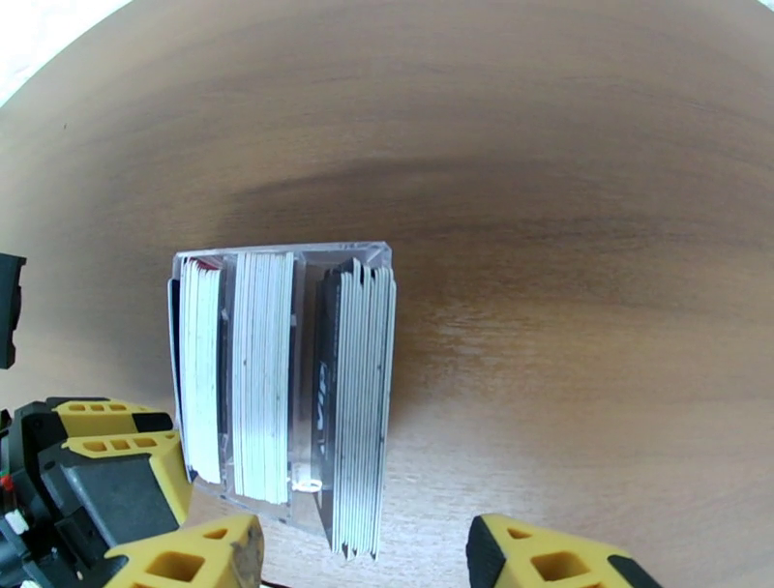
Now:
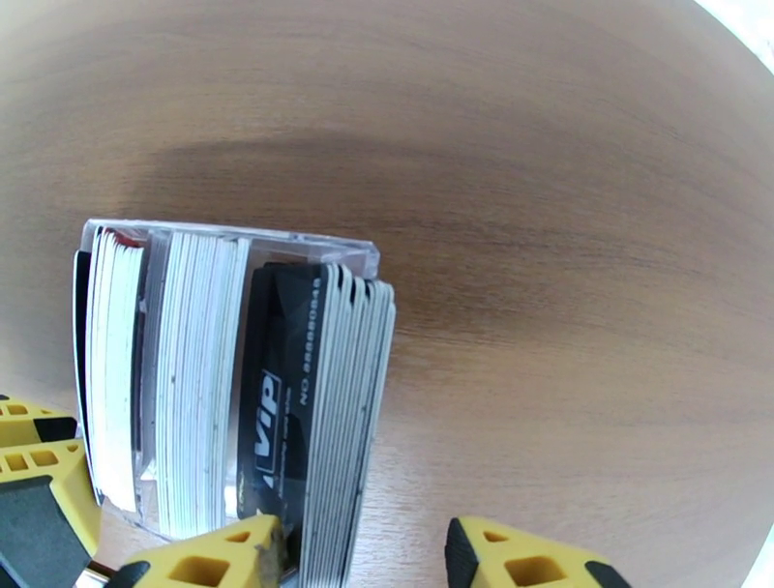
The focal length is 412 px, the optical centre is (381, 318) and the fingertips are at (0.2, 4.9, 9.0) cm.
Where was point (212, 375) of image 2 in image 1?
[274, 356]
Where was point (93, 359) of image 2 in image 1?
[186, 358]
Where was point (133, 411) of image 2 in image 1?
[219, 398]
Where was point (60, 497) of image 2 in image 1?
[157, 470]
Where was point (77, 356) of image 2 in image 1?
[174, 359]
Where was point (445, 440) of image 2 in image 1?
[503, 422]
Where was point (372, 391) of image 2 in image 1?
[384, 351]
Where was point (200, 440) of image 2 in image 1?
[267, 409]
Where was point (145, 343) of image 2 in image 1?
[228, 343]
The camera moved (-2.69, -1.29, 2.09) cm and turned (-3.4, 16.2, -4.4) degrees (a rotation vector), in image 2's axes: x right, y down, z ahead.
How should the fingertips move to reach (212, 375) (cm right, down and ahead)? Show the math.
In image 1: (274, 356)
Lens distortion: too large to triangulate
Estimated depth ≈ 9.5 cm
Right of the camera ≈ -4.2 cm
Down from the camera ≈ 1.4 cm
From the fingertips = (right, down, depth) - fingertips = (-4.2, 1.4, 9.5) - (0.2, 4.9, 9.0) = (-4.4, -3.5, 0.5) cm
Is that point where the fingertips would close? no
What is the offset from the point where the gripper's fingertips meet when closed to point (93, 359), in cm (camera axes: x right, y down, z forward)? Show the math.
In image 1: (186, 358)
Lens distortion: too large to triangulate
Estimated depth ≈ 9.7 cm
Right of the camera ≈ -8.5 cm
Down from the camera ≈ 1.2 cm
From the fingertips = (right, down, depth) - fingertips = (-8.5, 1.2, 9.7) - (0.2, 4.9, 9.0) = (-8.7, -3.7, 0.7) cm
Is that point where the fingertips would close? no
